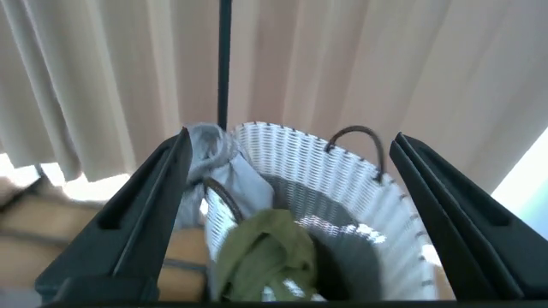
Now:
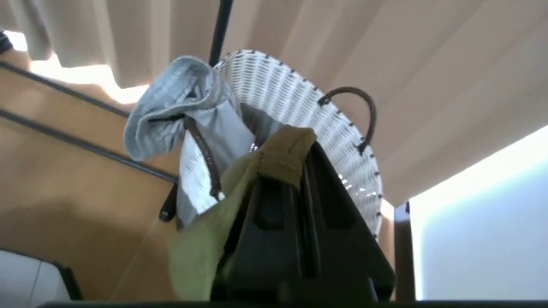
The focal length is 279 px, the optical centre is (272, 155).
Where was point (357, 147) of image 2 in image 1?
[375, 179]
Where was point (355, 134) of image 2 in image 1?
[369, 167]
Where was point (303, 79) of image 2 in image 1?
[305, 134]
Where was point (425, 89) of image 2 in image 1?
[421, 118]
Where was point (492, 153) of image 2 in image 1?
[516, 161]
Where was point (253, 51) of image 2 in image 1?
[254, 122]
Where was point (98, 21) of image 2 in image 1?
[118, 135]
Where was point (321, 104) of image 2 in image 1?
[328, 151]
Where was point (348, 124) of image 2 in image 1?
[360, 160]
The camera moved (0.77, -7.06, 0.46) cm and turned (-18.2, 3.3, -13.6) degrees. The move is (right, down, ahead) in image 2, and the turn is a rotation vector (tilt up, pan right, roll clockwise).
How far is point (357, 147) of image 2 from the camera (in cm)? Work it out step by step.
Same point in image 1: (375, 179)
Lens distortion: small
Without the rotation = (375, 179) rotated by (18.2, -3.3, 13.6) degrees = (360, 112)
Disparity in y = 112 - 147 = -35 px
Pixels from centre = 112 - 155 = -43 px
Depth = (focal length · move down - pixels from centre · move ahead) / disparity = (279 · (-7.06) - (-43) · 0.46) / (-35) = (-1969.74 - (-19.78)) / (-35) = -1949.96 / (-35) = 55.7 cm
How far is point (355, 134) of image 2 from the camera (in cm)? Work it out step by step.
Same point in image 1: (369, 167)
Lens distortion: small
Without the rotation = (369, 167) rotated by (18.2, -3.3, 13.6) degrees = (359, 99)
Disparity in y = 99 - 134 = -35 px
Pixels from centre = 99 - 155 = -56 px
Depth = (focal length · move down - pixels from centre · move ahead) / disparity = (279 · (-7.06) - (-56) · 0.46) / (-35) = (-1969.74 - (-25.76)) / (-35) = -1943.98 / (-35) = 55.5 cm
